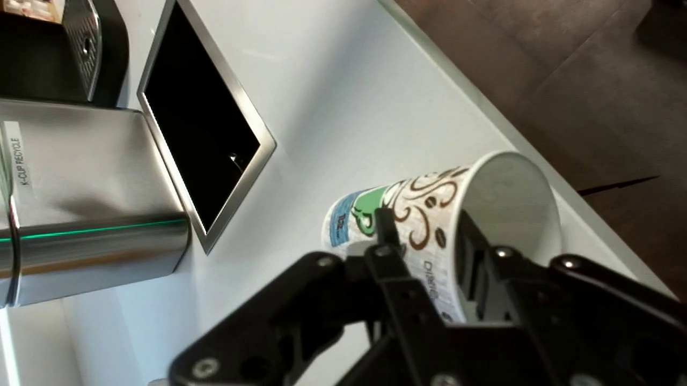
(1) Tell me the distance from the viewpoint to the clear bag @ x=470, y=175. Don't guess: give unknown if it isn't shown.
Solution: unknown
